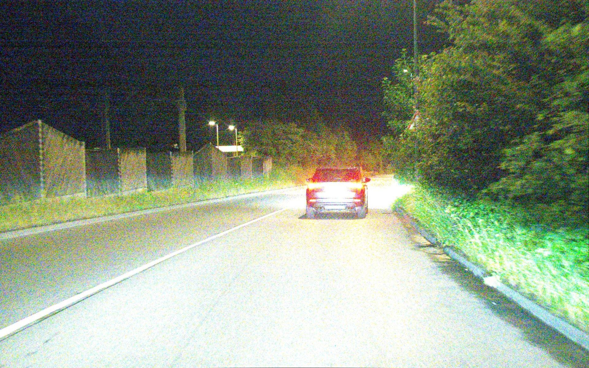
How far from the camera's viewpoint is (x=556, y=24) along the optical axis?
540 inches

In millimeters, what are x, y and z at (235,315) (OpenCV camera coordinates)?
(-585, 1381, 10777)

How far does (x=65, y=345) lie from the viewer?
891 centimetres

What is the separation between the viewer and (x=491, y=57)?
15.2 m

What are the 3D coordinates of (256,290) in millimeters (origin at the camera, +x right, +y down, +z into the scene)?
(-451, 1353, 12993)

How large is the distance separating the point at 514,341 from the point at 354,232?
1563 centimetres

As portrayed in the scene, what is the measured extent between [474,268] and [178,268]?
439 cm

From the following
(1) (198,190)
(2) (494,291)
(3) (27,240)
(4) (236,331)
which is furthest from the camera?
(1) (198,190)

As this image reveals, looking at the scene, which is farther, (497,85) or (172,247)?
(172,247)

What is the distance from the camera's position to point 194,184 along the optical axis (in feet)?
151

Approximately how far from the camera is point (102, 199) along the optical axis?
3019 cm

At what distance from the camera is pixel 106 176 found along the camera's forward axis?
33.4 m

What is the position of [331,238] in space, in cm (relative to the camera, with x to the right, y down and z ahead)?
(83, 125, 2275)

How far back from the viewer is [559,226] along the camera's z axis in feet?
31.5

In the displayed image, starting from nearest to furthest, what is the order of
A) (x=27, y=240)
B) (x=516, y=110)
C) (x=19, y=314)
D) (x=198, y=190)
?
1. (x=19, y=314)
2. (x=516, y=110)
3. (x=27, y=240)
4. (x=198, y=190)

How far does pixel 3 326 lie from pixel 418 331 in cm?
389

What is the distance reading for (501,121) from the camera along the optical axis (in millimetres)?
14404

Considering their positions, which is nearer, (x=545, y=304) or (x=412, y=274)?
(x=545, y=304)

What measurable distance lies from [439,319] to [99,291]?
431cm

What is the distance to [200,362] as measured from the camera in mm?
8220

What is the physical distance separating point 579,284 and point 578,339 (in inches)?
20.1

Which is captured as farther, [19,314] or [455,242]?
[455,242]

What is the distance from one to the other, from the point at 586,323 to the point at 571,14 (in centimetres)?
508
